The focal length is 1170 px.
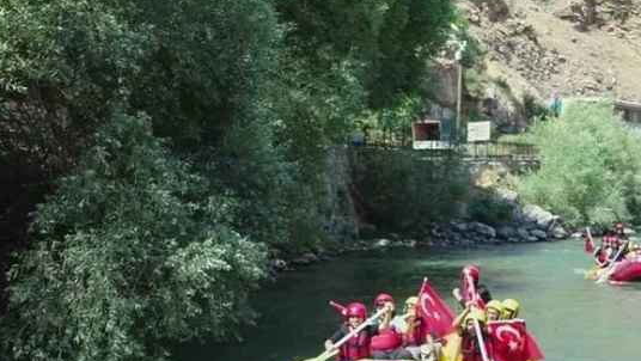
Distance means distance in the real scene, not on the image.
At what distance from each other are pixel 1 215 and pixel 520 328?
832cm

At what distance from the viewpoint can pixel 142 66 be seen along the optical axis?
1739 cm

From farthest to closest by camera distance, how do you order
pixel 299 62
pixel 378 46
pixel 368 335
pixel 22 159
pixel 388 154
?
pixel 388 154 → pixel 378 46 → pixel 299 62 → pixel 22 159 → pixel 368 335

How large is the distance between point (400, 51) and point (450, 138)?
59.6 ft

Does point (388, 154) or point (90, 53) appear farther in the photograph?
point (388, 154)

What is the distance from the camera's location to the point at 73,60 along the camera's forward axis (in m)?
16.1

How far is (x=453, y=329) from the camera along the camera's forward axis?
48.4 feet

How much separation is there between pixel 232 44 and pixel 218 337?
15.2ft

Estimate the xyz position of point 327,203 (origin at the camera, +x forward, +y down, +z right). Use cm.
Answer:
(3370, 67, 19)

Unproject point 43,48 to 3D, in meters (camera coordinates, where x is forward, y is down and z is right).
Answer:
(15.16, -1.67, -3.50)

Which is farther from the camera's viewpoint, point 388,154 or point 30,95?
point 388,154

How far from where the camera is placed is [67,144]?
17.2m

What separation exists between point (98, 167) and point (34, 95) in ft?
5.72

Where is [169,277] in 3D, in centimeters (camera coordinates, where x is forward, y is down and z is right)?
(1531, 127, -197)

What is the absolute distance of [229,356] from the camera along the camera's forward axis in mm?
18188

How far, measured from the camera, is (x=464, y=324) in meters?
14.9

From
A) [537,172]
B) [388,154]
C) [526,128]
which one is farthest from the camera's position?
[526,128]

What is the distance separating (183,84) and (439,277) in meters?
12.7

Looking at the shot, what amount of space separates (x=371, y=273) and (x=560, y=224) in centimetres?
1745

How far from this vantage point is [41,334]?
15.6 m

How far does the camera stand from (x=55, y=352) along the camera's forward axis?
16.4 metres

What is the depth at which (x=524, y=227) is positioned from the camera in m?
44.0

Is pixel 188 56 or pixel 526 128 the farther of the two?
pixel 526 128
